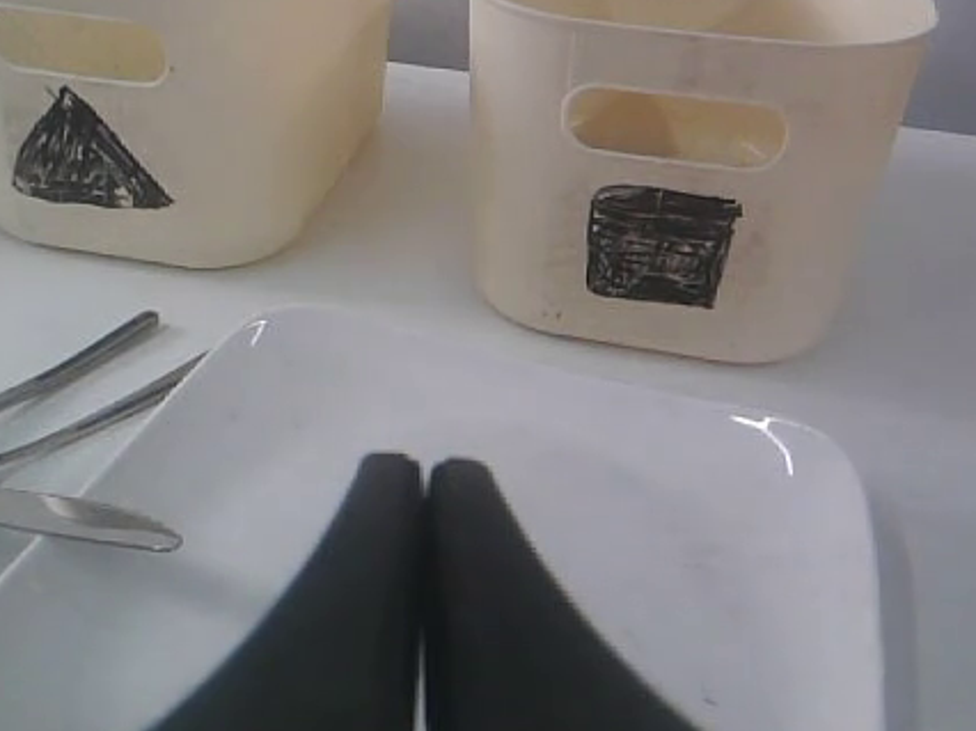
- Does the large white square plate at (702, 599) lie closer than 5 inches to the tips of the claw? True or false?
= false
